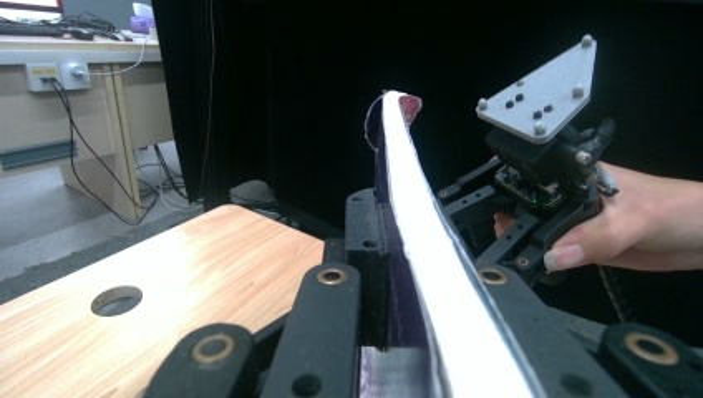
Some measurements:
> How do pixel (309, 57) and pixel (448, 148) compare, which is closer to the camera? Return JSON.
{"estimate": "pixel (448, 148)"}
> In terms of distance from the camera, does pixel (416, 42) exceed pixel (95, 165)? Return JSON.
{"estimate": false}
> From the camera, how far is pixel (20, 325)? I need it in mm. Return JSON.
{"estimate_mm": 360}
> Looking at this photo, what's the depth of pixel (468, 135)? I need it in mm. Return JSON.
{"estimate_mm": 1048}
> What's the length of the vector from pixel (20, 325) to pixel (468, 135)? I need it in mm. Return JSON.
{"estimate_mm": 1011}
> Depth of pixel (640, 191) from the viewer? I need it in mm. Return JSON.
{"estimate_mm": 220}
